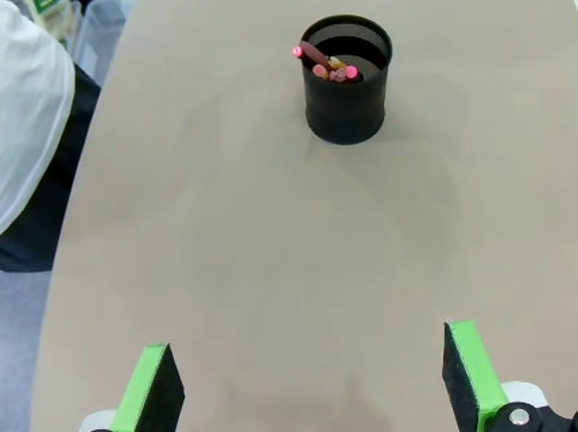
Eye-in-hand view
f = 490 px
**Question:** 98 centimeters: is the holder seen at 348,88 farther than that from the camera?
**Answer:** no

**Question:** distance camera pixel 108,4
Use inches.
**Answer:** About 66.9 inches from the camera.

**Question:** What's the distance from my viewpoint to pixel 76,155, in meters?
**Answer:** It's 0.737 meters away.

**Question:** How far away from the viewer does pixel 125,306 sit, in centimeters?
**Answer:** Maybe 44.3 centimeters.

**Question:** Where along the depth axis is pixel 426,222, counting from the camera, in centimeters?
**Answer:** The depth is 44.5 centimeters.

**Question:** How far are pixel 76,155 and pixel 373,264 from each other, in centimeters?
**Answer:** Around 53.7 centimeters.

